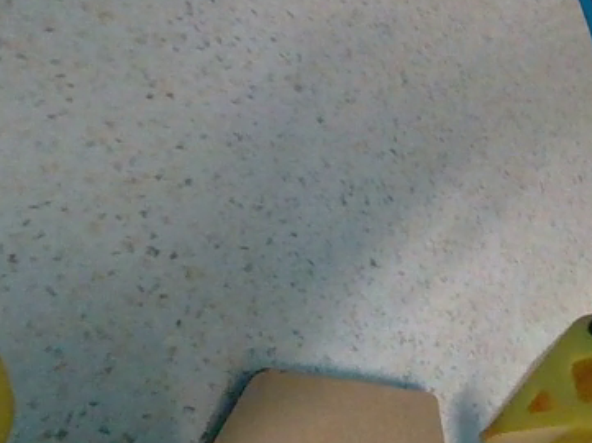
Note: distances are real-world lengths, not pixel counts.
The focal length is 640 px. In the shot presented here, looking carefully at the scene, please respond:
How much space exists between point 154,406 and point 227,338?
3.4cm

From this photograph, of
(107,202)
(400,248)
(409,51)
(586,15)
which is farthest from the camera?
(586,15)

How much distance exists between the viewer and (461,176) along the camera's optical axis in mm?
353

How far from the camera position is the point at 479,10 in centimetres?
40.3

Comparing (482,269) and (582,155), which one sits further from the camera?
(582,155)

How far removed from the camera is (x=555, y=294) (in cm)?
41.2

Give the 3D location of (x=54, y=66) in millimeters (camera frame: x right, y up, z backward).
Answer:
(-75, 48, -195)

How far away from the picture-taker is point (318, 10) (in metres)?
0.29

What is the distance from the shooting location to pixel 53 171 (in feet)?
0.63

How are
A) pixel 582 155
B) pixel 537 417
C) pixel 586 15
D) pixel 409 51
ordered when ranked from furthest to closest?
pixel 586 15
pixel 582 155
pixel 409 51
pixel 537 417

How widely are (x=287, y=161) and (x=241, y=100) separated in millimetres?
31

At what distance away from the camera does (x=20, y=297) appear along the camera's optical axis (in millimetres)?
181

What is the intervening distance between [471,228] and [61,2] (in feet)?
0.79

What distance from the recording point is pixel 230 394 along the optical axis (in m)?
0.23

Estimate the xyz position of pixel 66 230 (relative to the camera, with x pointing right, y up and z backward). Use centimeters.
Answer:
(-6.8, -0.2, -19.2)

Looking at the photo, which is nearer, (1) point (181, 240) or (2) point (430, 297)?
(1) point (181, 240)

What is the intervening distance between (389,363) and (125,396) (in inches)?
5.02

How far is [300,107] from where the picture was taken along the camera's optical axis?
270 millimetres

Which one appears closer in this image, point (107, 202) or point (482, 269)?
point (107, 202)

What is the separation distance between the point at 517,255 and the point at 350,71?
16.6 cm

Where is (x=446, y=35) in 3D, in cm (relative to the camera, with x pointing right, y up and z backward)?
(8.9, 11.0, -36.7)

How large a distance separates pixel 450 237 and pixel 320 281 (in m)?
0.10

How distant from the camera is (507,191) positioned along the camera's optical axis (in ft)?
1.27
